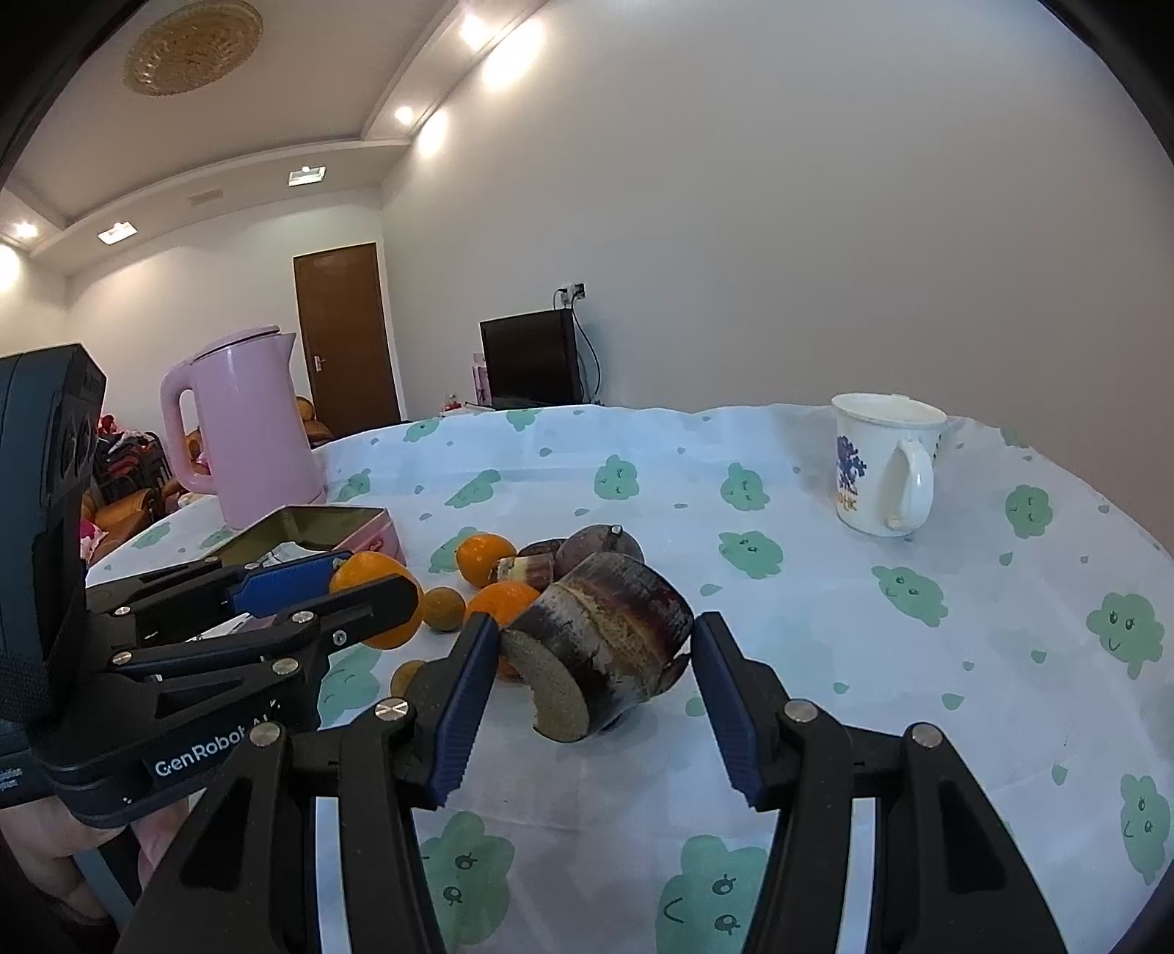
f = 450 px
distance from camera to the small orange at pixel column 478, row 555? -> Around 28.7 centimetres.
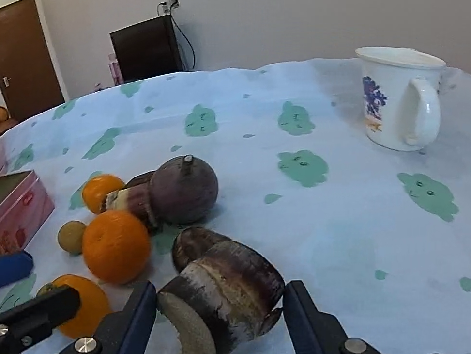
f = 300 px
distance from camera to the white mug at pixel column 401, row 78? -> Around 21.4 centimetres.
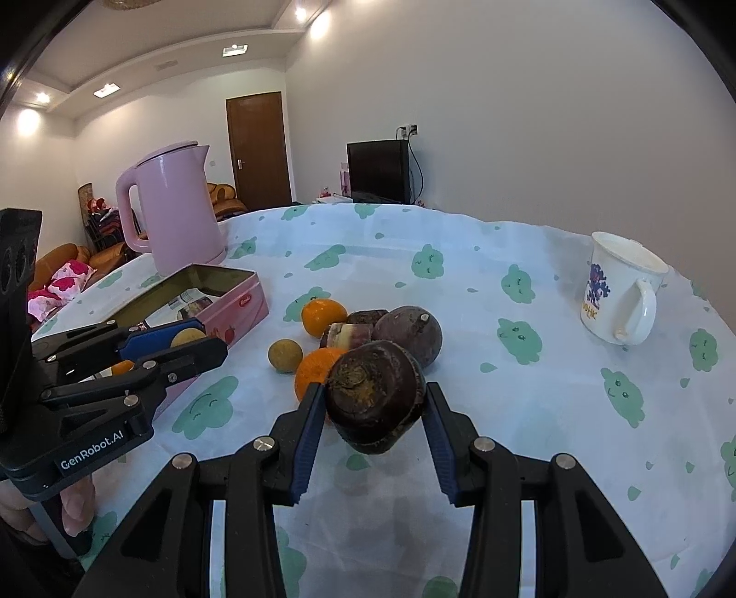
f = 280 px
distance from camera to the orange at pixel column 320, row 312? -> Around 24.3 centimetres.
